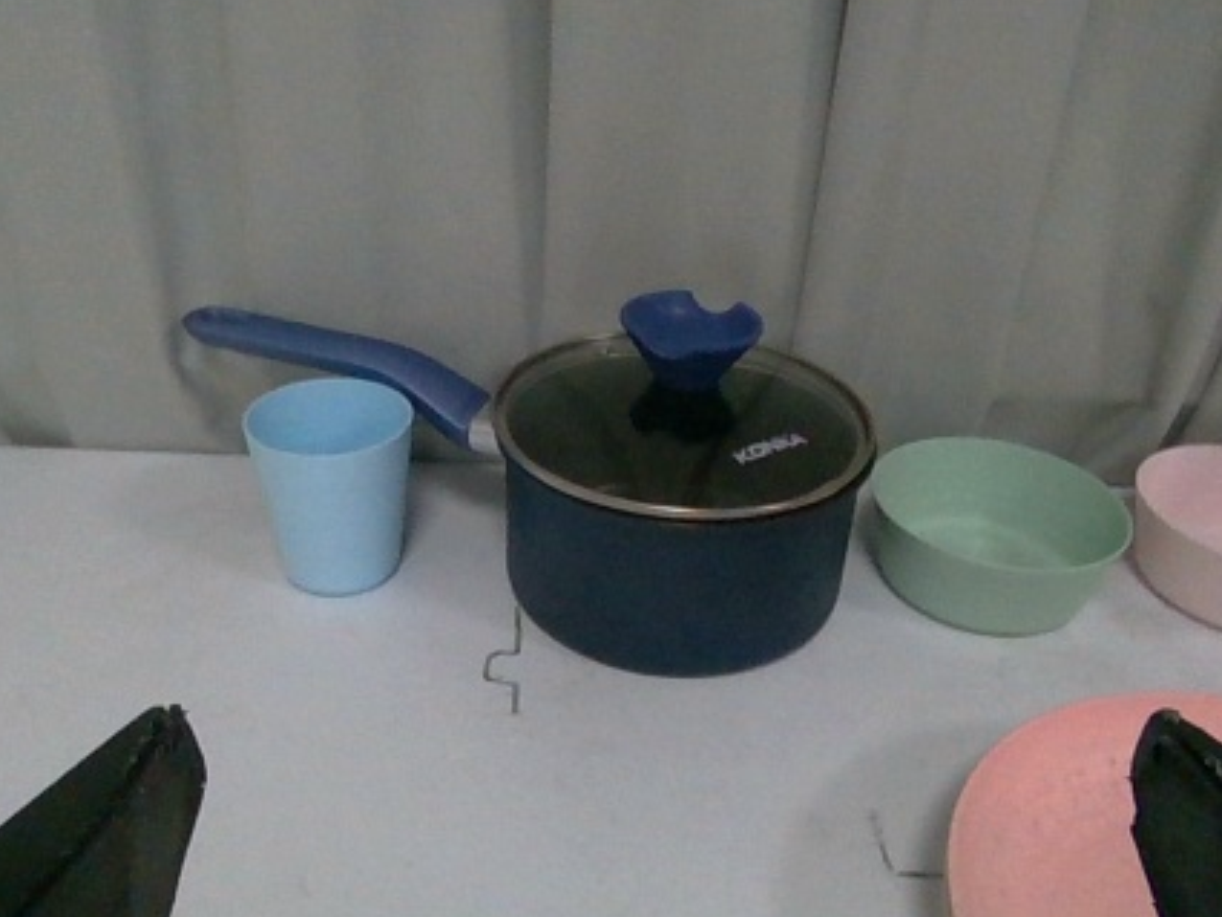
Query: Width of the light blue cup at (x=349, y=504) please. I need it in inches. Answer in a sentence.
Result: In reality, the light blue cup at (x=349, y=504) is 2.6 in wide.
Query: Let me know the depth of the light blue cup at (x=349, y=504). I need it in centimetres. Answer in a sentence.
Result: From where the picture was taken, the light blue cup at (x=349, y=504) is about 51.8 cm away.
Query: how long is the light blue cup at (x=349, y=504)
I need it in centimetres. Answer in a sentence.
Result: Along its longest axis, the light blue cup at (x=349, y=504) measures 10.3 cm.
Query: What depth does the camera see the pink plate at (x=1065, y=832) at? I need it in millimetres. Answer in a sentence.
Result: From where the picture was taken, the pink plate at (x=1065, y=832) is about 415 mm away.
